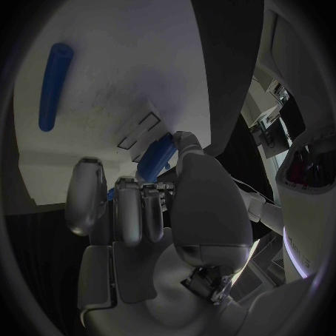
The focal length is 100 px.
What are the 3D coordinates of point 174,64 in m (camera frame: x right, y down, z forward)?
(0.006, -0.069, 0.066)

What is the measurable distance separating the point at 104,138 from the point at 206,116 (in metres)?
0.16

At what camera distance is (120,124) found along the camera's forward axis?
97 millimetres

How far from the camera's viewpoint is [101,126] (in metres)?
0.09

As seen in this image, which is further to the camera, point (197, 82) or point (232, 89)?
point (232, 89)

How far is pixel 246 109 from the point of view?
1.00 metres

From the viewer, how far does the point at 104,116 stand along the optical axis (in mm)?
78

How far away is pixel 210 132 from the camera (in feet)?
0.75

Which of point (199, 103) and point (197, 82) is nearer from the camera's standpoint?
point (197, 82)

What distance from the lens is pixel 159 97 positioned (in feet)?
0.30

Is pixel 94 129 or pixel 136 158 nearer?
pixel 94 129

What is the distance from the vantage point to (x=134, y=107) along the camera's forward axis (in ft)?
0.29

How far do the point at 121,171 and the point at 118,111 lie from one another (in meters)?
0.13

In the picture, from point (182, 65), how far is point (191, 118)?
0.271 ft

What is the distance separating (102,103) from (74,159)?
7.9 centimetres

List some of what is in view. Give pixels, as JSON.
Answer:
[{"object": "rod", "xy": [53, 83]}]

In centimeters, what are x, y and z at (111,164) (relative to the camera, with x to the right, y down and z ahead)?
(-9.6, -0.5, 15.5)

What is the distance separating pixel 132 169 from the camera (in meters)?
0.21
